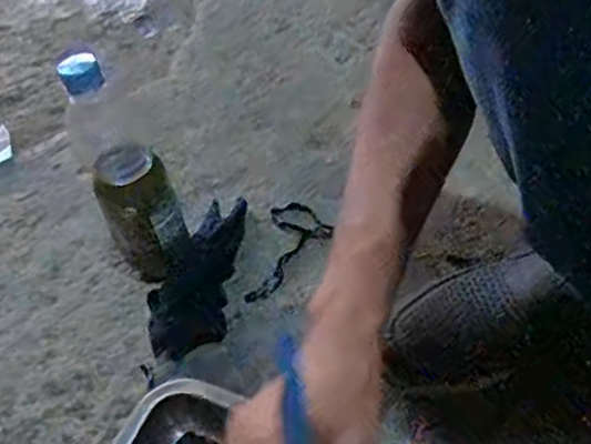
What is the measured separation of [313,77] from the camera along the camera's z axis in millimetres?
900

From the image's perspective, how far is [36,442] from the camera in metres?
0.589

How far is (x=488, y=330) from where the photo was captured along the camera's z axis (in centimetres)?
57.4

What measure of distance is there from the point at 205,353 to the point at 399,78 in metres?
0.317

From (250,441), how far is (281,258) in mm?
335

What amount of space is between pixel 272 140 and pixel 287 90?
3.68 inches

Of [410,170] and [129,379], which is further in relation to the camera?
[129,379]

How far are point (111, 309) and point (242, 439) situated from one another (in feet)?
1.132

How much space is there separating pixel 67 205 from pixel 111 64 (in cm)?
28.4

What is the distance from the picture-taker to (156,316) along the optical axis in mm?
655

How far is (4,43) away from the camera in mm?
1062

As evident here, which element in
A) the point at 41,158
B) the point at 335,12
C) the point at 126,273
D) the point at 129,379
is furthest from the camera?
the point at 335,12

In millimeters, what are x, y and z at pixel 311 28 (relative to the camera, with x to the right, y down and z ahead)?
(22, -277, 969)

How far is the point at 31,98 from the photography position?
0.944 m

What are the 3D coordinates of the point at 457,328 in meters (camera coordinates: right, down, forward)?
(0.139, 0.091, 0.584)

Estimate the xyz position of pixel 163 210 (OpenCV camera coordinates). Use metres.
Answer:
(-0.125, -0.011, 0.644)

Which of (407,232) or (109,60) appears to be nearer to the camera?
(407,232)

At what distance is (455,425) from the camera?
55.3cm

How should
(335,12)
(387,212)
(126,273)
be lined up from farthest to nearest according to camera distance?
1. (335,12)
2. (126,273)
3. (387,212)

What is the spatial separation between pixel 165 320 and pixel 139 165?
15.2 cm

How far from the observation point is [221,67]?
3.107ft

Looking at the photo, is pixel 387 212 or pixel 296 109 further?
pixel 296 109

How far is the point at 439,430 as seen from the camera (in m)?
0.555
